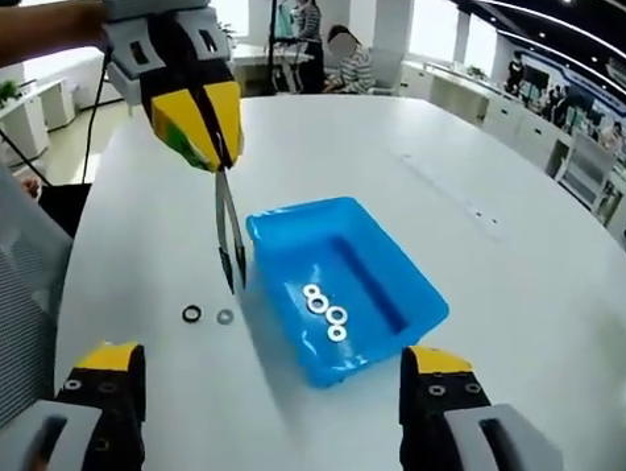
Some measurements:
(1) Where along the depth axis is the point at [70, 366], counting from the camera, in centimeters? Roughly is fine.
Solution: 16 cm.
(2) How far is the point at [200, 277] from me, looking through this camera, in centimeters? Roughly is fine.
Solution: Somewhere near 26 cm.
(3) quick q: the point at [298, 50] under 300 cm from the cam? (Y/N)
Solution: Y
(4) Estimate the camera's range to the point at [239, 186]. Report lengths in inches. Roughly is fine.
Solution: The camera is 15 in from the point at [239, 186].
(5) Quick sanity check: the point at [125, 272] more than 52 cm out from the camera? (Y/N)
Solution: N
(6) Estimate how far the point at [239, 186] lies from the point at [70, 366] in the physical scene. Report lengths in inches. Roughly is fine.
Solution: About 13 in.
